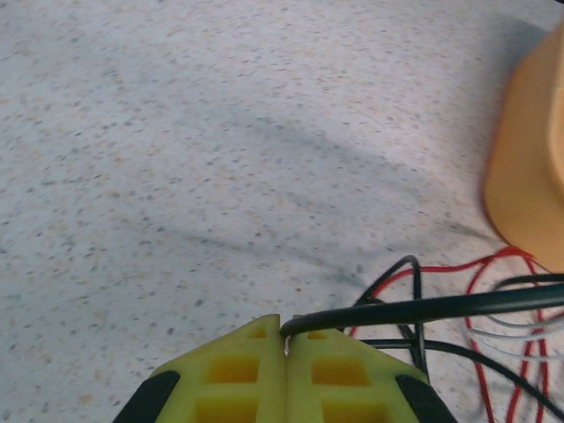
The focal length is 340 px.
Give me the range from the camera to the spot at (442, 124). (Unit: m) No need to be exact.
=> 0.28 m
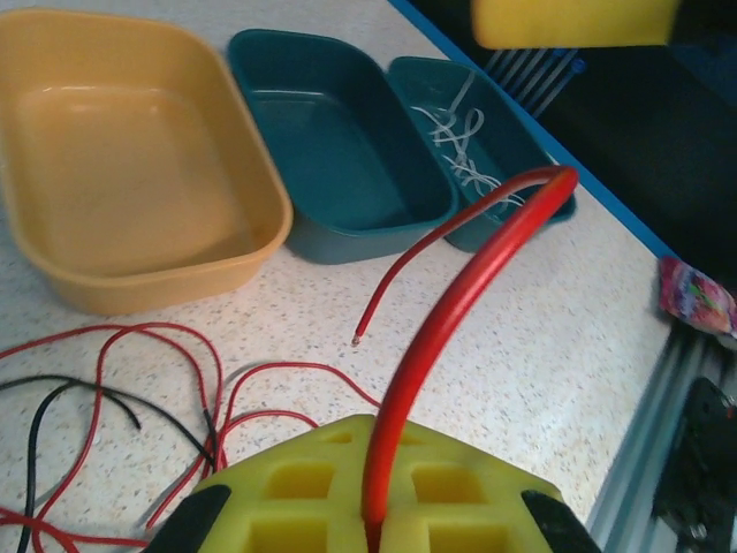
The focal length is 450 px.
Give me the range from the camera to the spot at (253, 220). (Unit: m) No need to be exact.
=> 0.36 m
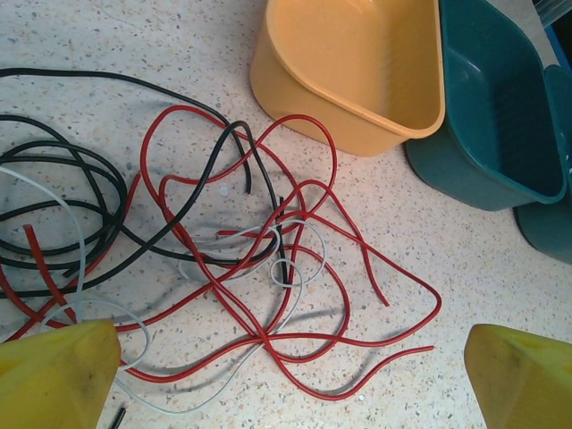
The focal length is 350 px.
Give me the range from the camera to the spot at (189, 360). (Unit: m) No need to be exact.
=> 0.20 m
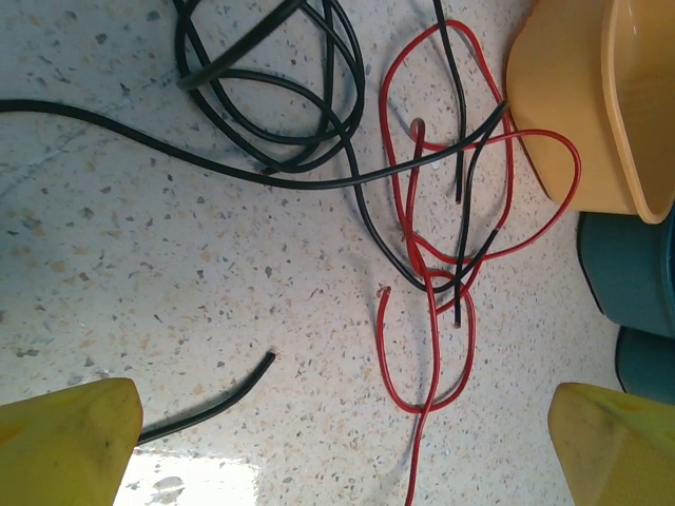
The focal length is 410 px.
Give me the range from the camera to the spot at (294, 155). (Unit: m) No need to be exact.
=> 0.17 m
